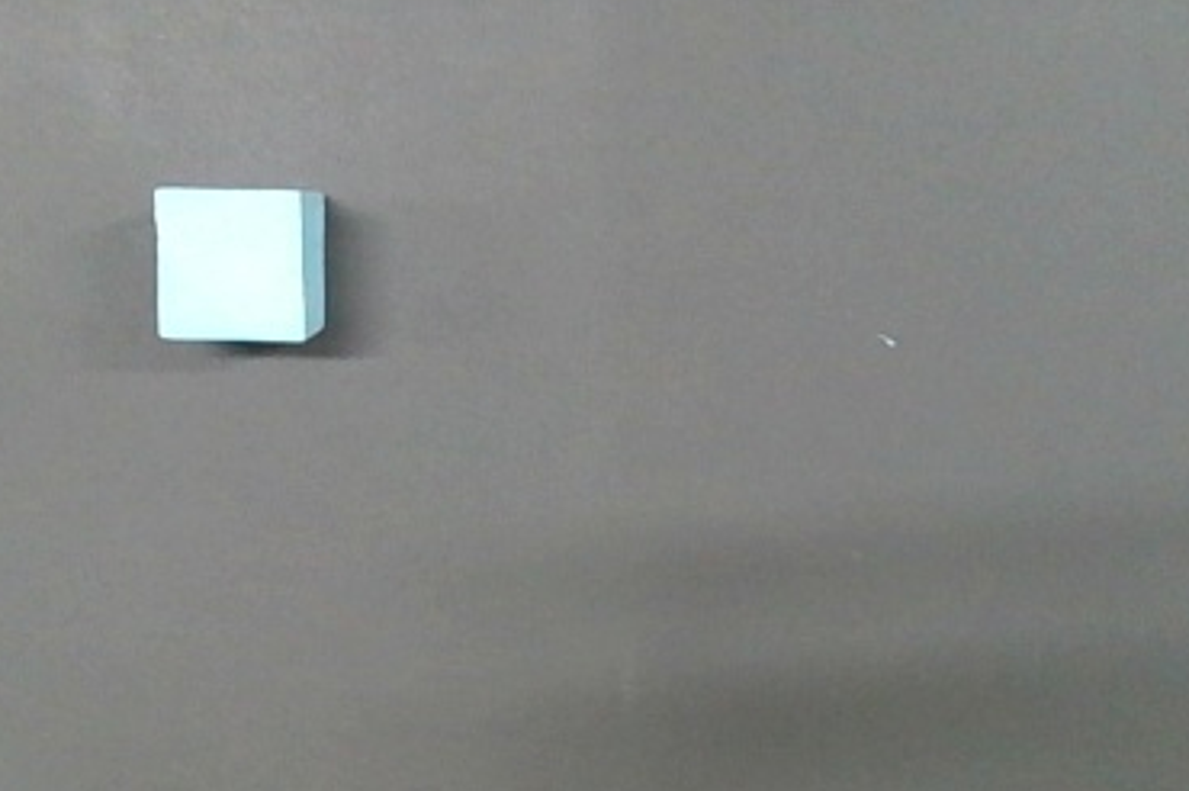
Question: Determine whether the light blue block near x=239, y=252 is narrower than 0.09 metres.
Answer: yes

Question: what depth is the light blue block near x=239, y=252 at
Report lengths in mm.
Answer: Roughly 487 millimetres.

